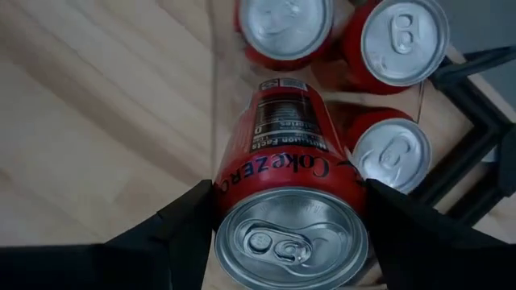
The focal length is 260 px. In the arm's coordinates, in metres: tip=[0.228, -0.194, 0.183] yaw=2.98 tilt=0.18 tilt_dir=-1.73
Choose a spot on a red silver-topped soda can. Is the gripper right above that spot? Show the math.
Red silver-topped soda can: at (284, 27)
Going straight down, the gripper lands at: (286, 191)
Error right in the picture ≈ 0.002 m
Error up in the picture ≈ 0.079 m
Picture right, in the arm's axes = (cos(yaw), sin(yaw)) = (cos(2.98), sin(2.98)) = (-0.987, 0.161)
Picture up, in the arm's axes = (-sin(yaw), cos(yaw)) = (-0.161, -0.987)
Move = error right × picture right + error up × picture up = 0.002 × (-0.987, 0.161) + 0.079 × (-0.161, -0.987) = (-0.015, -0.078) m
Target = tip + move = (0.228, -0.194) + (-0.015, -0.078) = (0.213, -0.272) m
Length of the move = √((-0.015)² + (-0.078)²) = 0.079 m
Lined up (within 0.02 m)? 0.079 ≥ 0.02, so no
